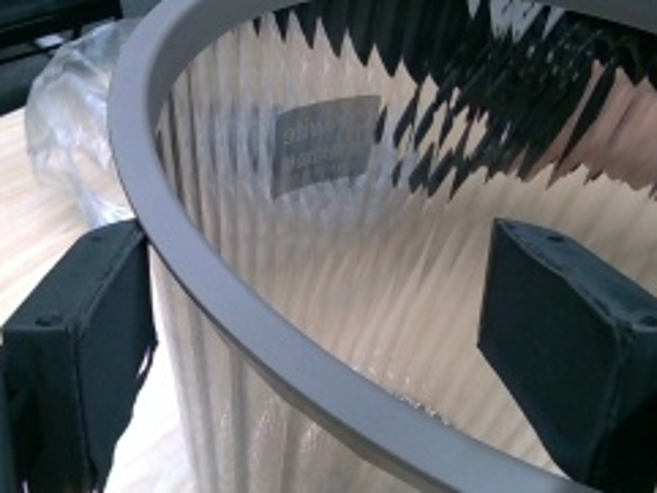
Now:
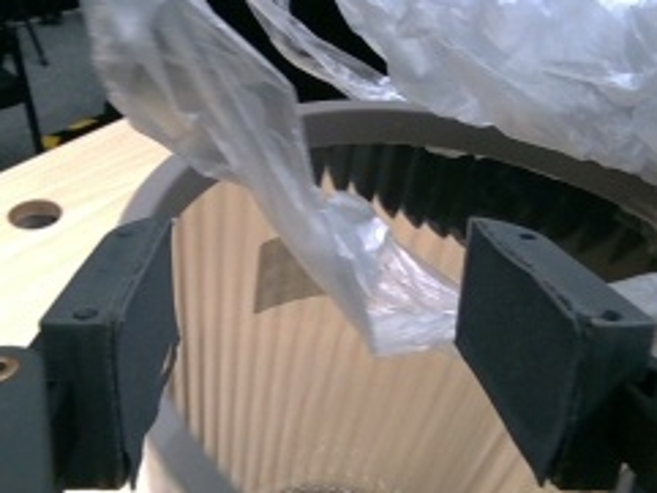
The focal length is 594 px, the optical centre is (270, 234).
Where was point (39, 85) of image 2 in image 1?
[123, 2]
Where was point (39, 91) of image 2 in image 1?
[124, 7]
